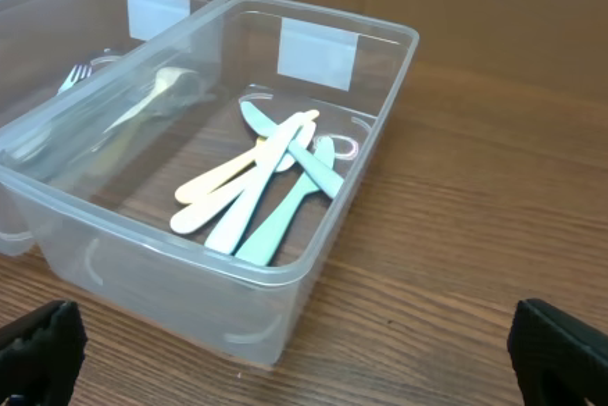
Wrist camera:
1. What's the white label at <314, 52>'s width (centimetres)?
8.1 centimetres
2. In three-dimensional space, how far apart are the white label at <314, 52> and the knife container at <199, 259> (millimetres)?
315 millimetres
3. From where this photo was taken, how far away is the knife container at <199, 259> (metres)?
0.194 metres
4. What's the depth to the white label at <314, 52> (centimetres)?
46.4 centimetres
